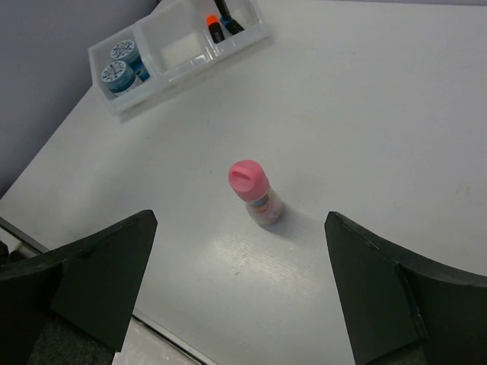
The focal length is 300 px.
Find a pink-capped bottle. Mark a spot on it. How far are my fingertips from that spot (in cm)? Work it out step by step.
Where the fingertips would meet: at (238, 218), depth ≈ 14.9 cm
Pink-capped bottle: at (247, 179), depth ≈ 33.4 cm
Forward = object depth − fingertip depth = 33.4 − 14.9 = 18.5 cm
Right of the fingertips ≈ 0.3 cm
Down from the fingertips ≈ -2.0 cm
Distance = √(forward² + right² + down²) = √(18.5² + 0.3² + (-2.0)²) = 18.6 cm
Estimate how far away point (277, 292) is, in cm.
38.9
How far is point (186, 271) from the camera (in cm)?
43.8
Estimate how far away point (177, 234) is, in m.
0.469
